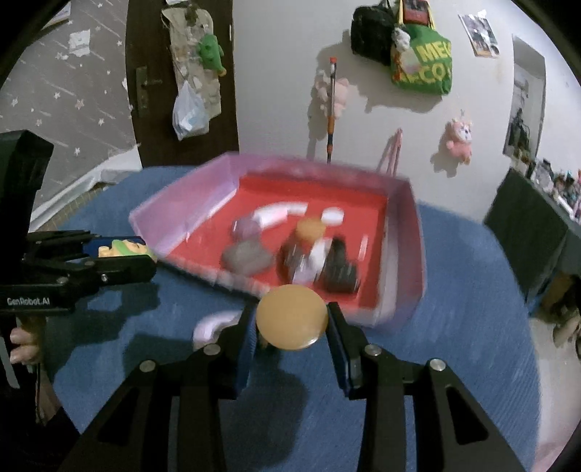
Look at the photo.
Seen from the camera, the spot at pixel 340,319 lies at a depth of 98 millimetres.
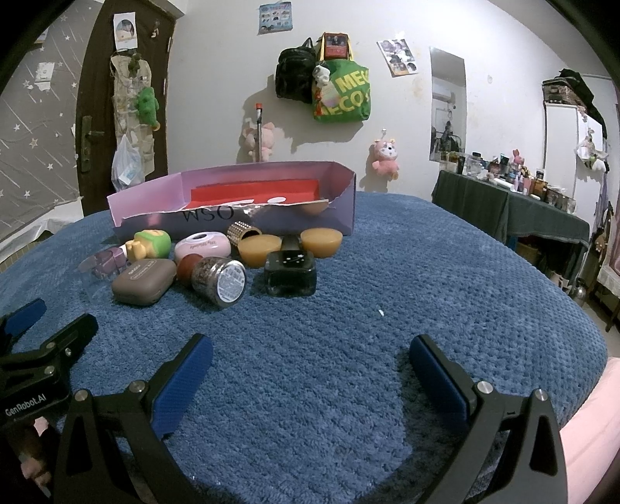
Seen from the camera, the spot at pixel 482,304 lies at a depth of 140 millimetres.
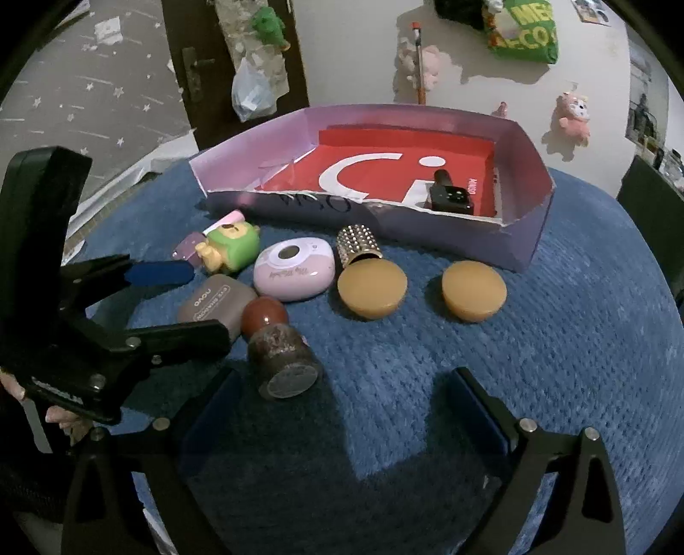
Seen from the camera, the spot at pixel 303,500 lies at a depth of 85 millimetres.
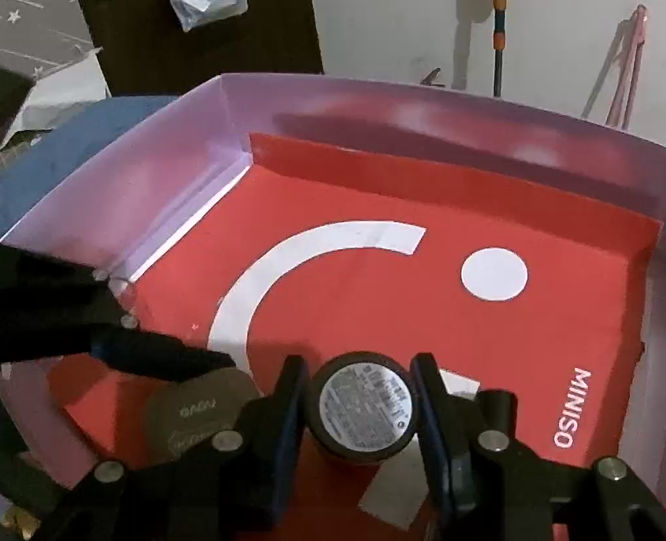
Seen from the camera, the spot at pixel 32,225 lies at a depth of 179 millimetres.
